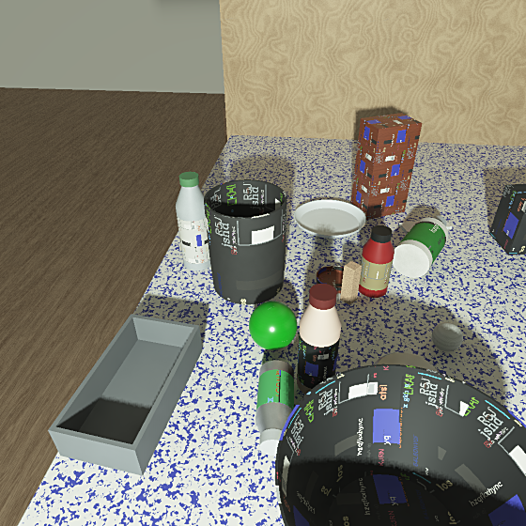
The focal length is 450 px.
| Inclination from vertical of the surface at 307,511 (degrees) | 26 |
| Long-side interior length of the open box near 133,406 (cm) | 17.4 |
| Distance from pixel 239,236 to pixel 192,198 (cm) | 12.7 |
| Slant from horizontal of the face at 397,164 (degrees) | 90 |
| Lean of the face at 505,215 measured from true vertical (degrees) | 0 |
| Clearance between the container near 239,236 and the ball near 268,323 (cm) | 5.3 |
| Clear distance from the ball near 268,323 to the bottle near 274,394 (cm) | 3.8 |
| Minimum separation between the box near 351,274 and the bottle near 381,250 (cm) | 1.8 |
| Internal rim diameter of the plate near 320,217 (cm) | 13.9 |
